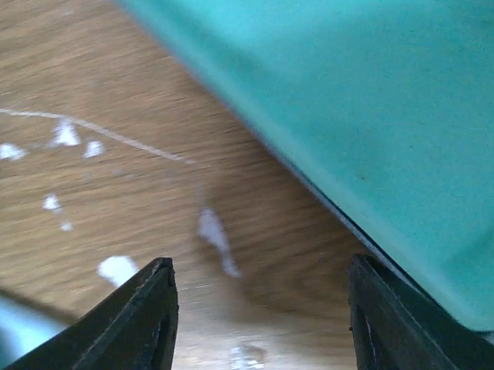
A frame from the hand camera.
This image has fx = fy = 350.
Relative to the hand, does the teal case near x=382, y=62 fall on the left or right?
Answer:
right
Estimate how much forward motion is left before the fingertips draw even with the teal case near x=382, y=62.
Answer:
2.7 cm
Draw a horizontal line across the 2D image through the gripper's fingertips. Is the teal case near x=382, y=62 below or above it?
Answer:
above
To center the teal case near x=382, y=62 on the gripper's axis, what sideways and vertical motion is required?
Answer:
right by 3.3 cm / up by 5.3 cm
